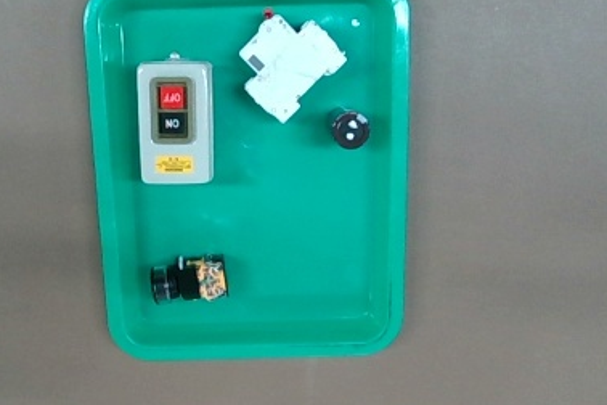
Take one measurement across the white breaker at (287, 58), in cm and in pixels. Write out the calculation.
Actual size ≈ 7.7 cm
Edge pixels: (251, 95), (319, 27)
Apparent size = sqrt((319 - 251)^2 + (95 - 27)^2) = 96 px
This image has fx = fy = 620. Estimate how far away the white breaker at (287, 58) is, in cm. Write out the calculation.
Depth = focal length * actual size / apparent size = 620 * 7.7 / 96 = 49.7 cm
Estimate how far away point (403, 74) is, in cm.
50.9
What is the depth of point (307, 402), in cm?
60.6
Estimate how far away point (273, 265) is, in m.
0.58
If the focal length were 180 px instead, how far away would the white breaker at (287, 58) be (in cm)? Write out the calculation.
Depth = focal length * actual size / apparent size = 180 * 7.7 / 96 = 14.4 cm
